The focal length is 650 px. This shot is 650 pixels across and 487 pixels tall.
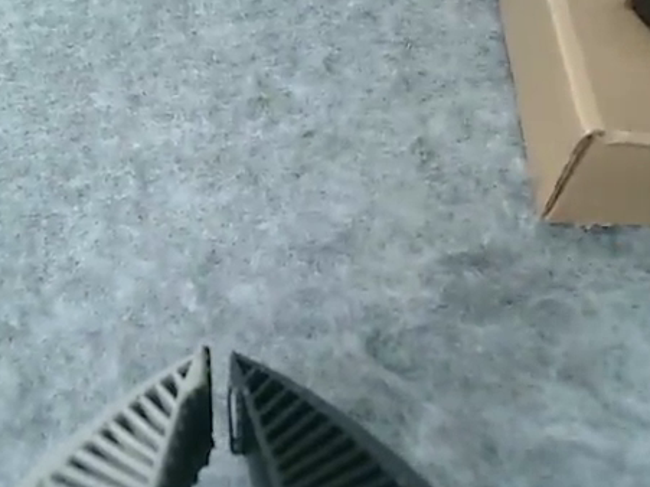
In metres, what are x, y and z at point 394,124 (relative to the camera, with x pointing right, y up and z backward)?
(0.024, 0.042, -0.231)

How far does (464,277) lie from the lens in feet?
0.661

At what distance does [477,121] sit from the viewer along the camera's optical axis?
23.1 cm

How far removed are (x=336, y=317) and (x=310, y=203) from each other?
41 mm

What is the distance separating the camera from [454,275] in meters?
0.201

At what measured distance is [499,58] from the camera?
9.69 inches

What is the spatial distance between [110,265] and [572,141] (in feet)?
0.463

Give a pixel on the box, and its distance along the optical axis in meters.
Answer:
[575, 127], 0.180 meters

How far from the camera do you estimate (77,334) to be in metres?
0.192

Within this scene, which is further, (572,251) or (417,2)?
(417,2)

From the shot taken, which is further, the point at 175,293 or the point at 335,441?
the point at 175,293

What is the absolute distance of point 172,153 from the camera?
0.226 metres

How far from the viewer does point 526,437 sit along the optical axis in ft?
0.584

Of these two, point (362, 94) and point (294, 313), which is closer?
point (294, 313)

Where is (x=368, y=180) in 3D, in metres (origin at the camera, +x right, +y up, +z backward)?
(0.014, 0.021, -0.219)

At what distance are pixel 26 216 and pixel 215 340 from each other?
81 millimetres

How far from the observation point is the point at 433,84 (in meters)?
0.240

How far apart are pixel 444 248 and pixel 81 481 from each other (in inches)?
5.50
